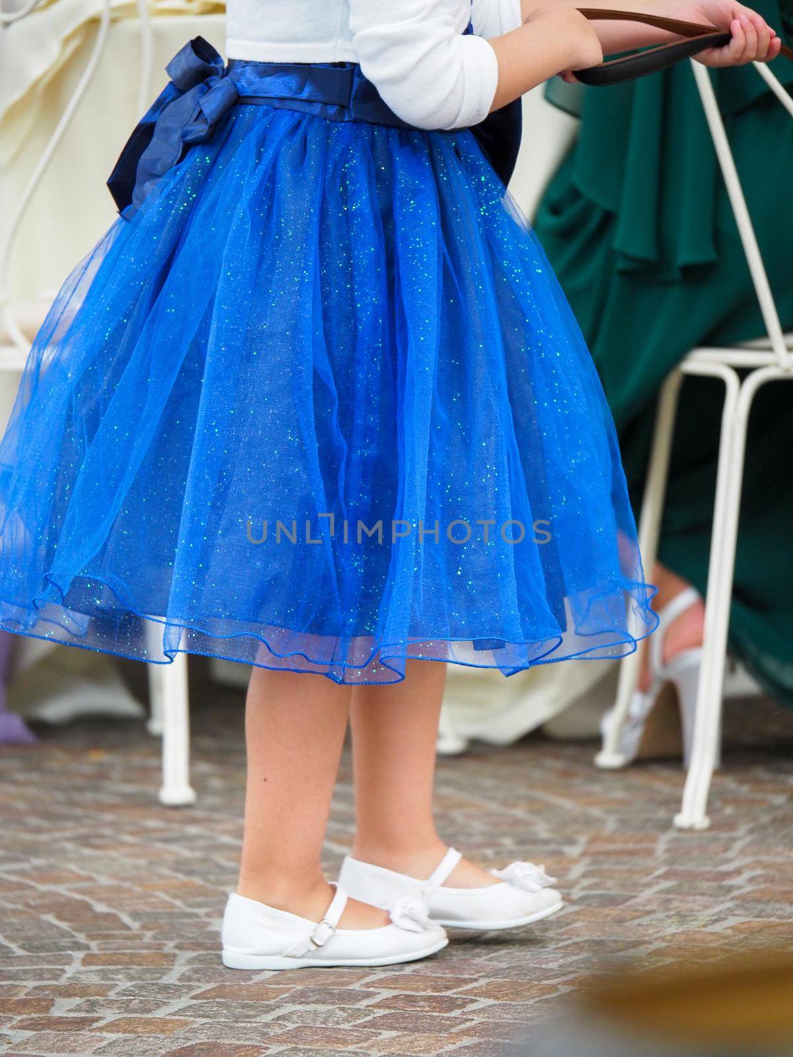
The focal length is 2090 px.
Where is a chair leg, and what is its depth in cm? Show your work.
Position in the image: (716, 606)
Endpoints: (697, 828), (735, 374)
Size in pixels = √((735 - 697)² + (828 - 374)²) = 456 px
Actual size ≈ 45.7 cm
Depth = focal length · actual size / size in pixels = 2090 · 45.7 / 456 = 209.5 cm
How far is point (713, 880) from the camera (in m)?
1.888
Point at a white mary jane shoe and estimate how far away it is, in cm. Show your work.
Position in the image: (322, 938)
Endpoints: (223, 935), (447, 938)
Size in pixels = √((447 - 223)² + (938 - 935)²) = 224 px
Actual size ≈ 17.8 cm
Depth = focal length · actual size / size in pixels = 2090 · 17.8 / 224 = 166.1 cm
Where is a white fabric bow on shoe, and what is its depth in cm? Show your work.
Position in the image: (526, 876)
Endpoints: (491, 870), (555, 882)
Size in pixels = √((555 - 491)² + (882 - 870)²) = 65 px
Actual size ≈ 5.4 cm
Depth = focal length · actual size / size in pixels = 2090 · 5.4 / 65 = 173.6 cm
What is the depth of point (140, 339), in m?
1.622
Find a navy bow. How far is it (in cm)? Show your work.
Position in the image: (174, 121)
Endpoints: (119, 211), (218, 54)
Size in pixels = √((218 - 119)² + (211 - 54)²) = 186 px
Actual size ≈ 15.0 cm
Depth = focal length · actual size / size in pixels = 2090 · 15.0 / 186 = 168.5 cm
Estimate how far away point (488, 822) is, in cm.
211.9
